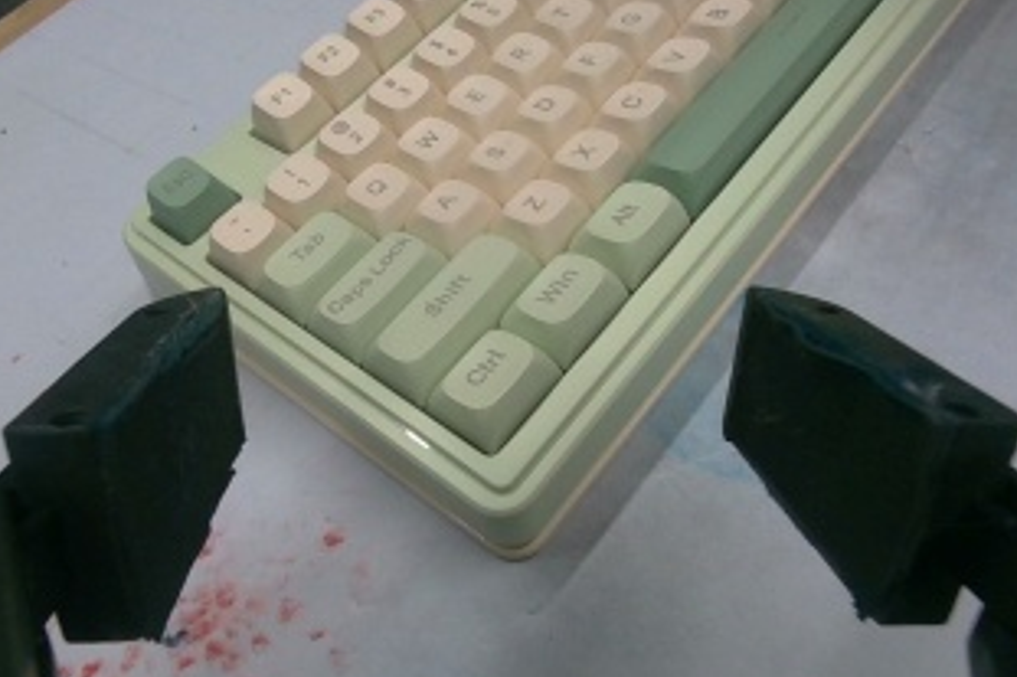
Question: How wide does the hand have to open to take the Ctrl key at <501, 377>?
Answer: I'd put it at 2.2 cm.

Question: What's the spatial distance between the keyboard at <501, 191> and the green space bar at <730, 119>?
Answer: My estimate is 5.4 cm.

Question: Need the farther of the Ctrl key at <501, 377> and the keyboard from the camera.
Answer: The keyboard is deeper.

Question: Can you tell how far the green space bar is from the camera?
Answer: I'd estimate 16.0 cm.

